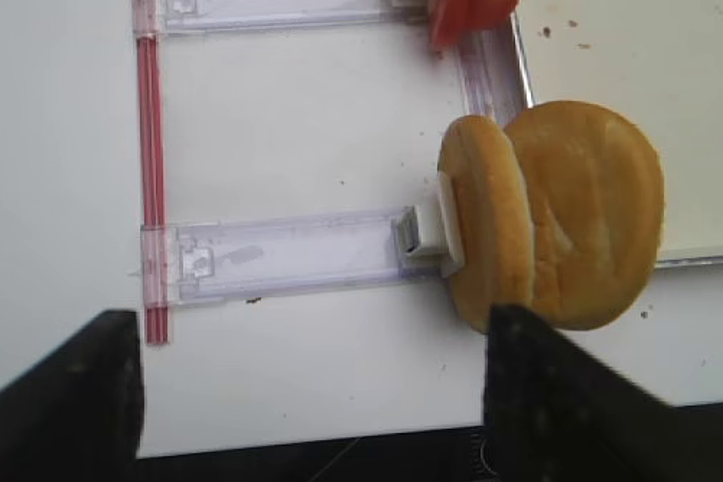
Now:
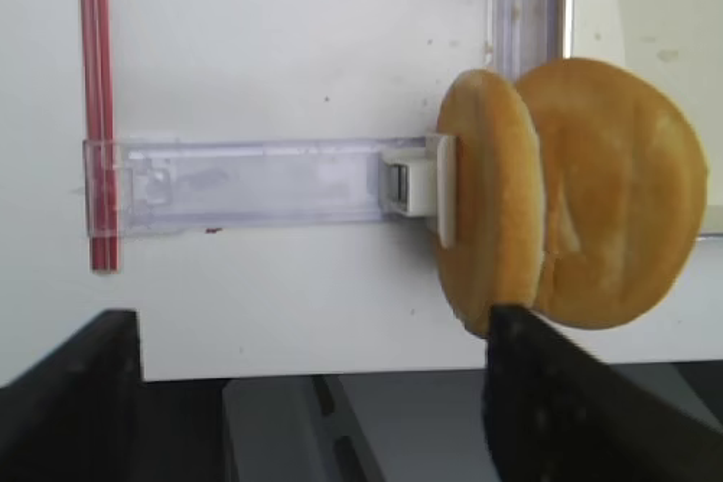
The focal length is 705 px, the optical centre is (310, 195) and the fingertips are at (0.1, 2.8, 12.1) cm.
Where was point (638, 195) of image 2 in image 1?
[606, 183]
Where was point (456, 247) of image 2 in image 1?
[466, 270]
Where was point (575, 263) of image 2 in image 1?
[571, 261]
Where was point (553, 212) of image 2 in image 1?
[544, 226]
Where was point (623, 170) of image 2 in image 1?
[590, 169]
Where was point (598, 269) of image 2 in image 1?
[590, 256]
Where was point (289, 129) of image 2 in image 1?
[312, 209]
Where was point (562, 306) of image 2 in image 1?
[568, 303]
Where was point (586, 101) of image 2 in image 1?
[549, 129]
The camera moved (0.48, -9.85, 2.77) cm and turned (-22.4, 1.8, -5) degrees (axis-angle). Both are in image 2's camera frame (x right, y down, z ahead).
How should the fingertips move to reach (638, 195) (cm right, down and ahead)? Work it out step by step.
Match in image 1: (606, 183)
Lens distortion: small
Corrected for the turn = (606, 183) rotated by (22.4, -1.8, 5) degrees = (615, -79)
Disparity in y = -79 - 195 = -274 px
Pixels from centre = -79 - 195 = -274 px
Depth = (focal length · move down - pixels from centre · move ahead) / disparity = (705 · (-9.85) - (-274) · 2.77) / (-274) = (-6944.25 - (-758.98)) / (-274) = -6185.27 / (-274) = 22.6 cm
Right of the camera = (x - centre x) · depth / focal length = (638 - 310) · 22.6 / 705 = 10.5 cm
Down from the camera = (y - centre y) · depth / focal length = (195 - 195) · 22.6 / 705 = 0.0 cm
Offset = (right, down, depth) - fingertips = (10.5, 0.0, 22.6) - (0.1, 2.8, 12.1) = (10.4, -2.8, 10.5) cm
Would closing now pinch that exact spot? no
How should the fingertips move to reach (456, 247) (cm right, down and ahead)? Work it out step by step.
Match in image 1: (466, 270)
Lens distortion: small
Corrected for the turn = (466, 270) rotated by (22.4, -1.8, 5) degrees = (452, 2)
Disparity in y = 2 - 247 = -245 px
Pixels from centre = 2 - 195 = -193 px
Depth = (focal length · move down - pixels from centre · move ahead) / disparity = (705 · (-9.85) - (-193) · 2.77) / (-245) = (-6944.25 - (-534.61)) / (-245) = -6409.64 / (-245) = 26.2 cm
Right of the camera = (x - centre x) · depth / focal length = (456 - 310) · 26.2 / 705 = 5.4 cm
Down from the camera = (y - centre y) · depth / focal length = (247 - 195) · 26.2 / 705 = 1.9 cm
Offset = (right, down, depth) - fingertips = (5.4, 1.9, 26.2) - (0.1, 2.8, 12.1) = (5.3, -0.9, 14.1) cm
Would closing now pinch that exact spot? no
